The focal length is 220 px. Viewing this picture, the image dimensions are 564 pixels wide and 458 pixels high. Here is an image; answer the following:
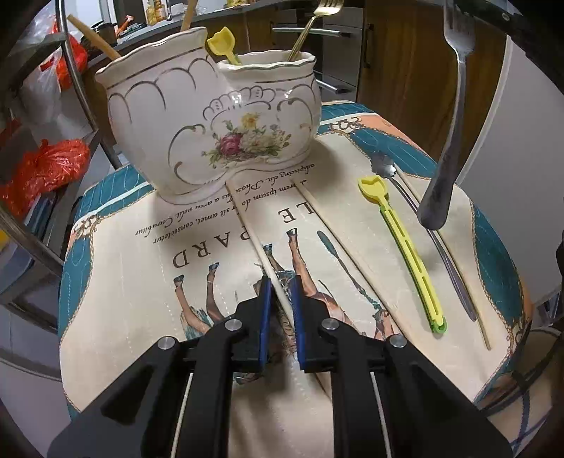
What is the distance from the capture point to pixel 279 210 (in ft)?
0.539

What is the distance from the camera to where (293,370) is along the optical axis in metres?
0.099

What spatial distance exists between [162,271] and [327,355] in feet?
0.408

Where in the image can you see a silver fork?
(454, 116)

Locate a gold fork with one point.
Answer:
(302,37)

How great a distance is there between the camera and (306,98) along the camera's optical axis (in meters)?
0.138

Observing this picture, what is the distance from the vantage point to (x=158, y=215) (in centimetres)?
16.8

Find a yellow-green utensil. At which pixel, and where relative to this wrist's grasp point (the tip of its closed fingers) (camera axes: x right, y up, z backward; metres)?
(405, 246), offset (0.087, 0.024, -0.002)

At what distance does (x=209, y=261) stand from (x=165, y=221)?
0.199ft

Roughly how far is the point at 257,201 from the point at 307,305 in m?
0.100

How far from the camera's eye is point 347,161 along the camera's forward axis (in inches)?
7.70

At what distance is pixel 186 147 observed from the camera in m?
0.124

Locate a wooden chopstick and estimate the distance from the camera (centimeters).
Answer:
[262,255], 14.3 centimeters

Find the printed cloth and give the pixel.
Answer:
(140,282)

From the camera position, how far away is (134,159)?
12.3 centimetres

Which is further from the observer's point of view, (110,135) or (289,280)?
(110,135)

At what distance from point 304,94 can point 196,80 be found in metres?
0.077

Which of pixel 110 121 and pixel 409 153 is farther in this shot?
pixel 409 153

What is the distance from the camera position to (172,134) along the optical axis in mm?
112

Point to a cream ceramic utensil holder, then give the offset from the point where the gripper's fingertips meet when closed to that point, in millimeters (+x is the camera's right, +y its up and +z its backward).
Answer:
(197,116), offset (-50, 106, 15)

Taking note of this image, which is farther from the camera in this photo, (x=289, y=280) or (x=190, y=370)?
(x=289, y=280)

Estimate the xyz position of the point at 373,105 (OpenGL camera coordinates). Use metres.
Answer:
(0.282, 0.377, -0.527)

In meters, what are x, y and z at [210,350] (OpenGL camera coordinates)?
(-0.023, -0.040, -0.063)
